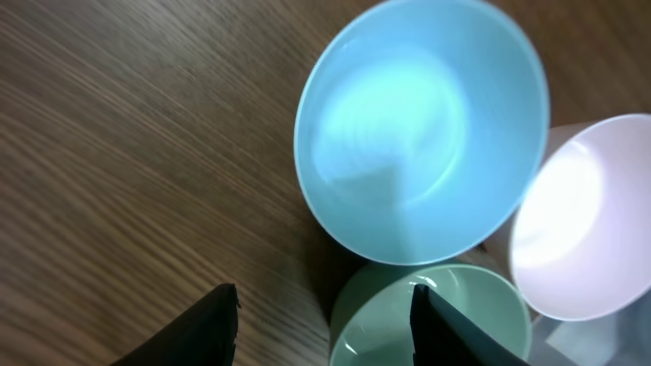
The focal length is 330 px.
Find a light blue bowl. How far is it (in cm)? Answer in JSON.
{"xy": [422, 128], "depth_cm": 19.1}
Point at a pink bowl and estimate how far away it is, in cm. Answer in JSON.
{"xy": [584, 229], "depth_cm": 22.5}
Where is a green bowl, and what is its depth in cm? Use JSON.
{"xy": [481, 297], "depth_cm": 20.5}
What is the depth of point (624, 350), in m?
0.267
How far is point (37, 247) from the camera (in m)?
0.169
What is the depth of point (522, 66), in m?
0.148
